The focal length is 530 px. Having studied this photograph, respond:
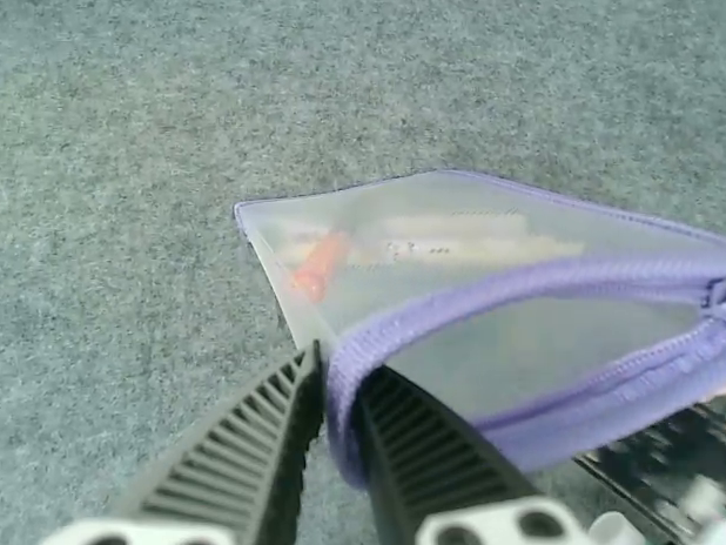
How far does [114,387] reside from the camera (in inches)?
10.95

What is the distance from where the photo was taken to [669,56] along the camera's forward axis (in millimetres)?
351

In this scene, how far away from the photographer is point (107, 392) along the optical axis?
277 mm

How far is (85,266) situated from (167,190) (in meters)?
0.06

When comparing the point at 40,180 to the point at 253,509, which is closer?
the point at 253,509

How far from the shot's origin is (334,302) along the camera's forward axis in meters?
0.27

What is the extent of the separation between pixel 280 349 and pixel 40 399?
12.4 cm

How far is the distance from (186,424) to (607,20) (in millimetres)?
366

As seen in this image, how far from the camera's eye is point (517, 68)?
1.126 feet

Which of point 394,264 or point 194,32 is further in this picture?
point 194,32

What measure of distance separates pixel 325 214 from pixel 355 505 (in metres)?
0.15

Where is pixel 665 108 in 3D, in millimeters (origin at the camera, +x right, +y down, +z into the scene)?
(193, -105, 339)

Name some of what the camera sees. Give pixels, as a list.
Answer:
- pouch (485, 296)

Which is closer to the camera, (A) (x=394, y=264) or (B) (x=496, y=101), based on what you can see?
(A) (x=394, y=264)

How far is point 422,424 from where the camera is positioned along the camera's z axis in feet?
0.33

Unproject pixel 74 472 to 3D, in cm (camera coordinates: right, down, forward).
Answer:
(-14.4, 10.0, 26.6)

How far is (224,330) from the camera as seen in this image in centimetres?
28.9

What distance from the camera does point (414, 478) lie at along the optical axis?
0.09 meters
